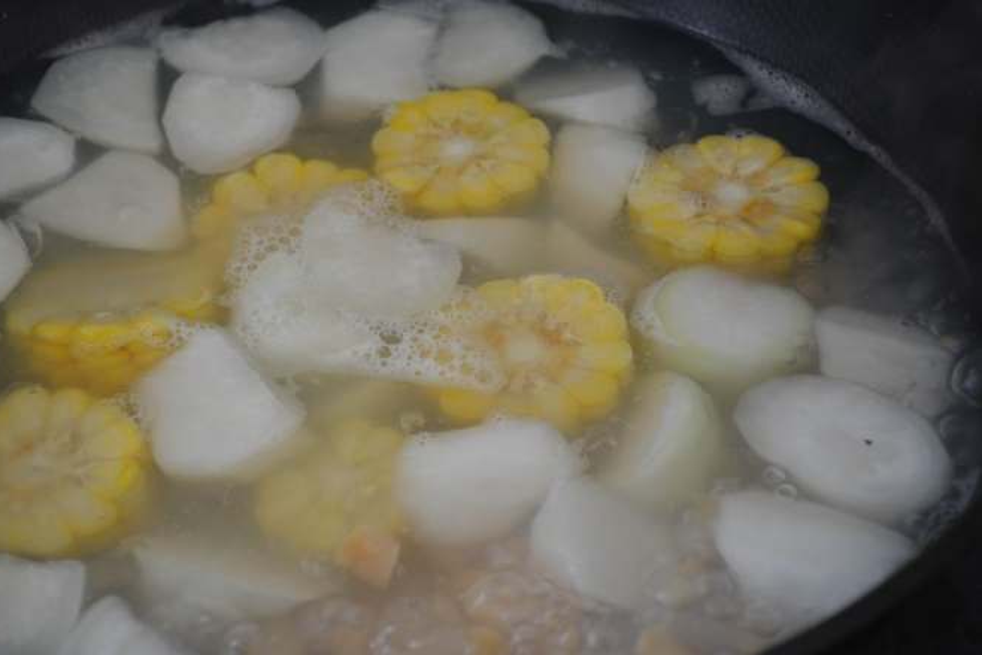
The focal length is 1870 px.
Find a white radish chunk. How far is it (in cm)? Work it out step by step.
Location: (846, 445)
Edge pixels: (739, 400), (946, 487)
Size in the image = √((946 − 739)² + (487 − 400)²) = 225 px
Real size ≈ 5.0 cm
Distance from the camera = focal length × real size ÷ size in the image = 1870 × 5.0 ÷ 225 = 41.6 cm
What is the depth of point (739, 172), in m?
0.470
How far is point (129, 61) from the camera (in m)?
0.521
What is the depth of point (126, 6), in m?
0.543
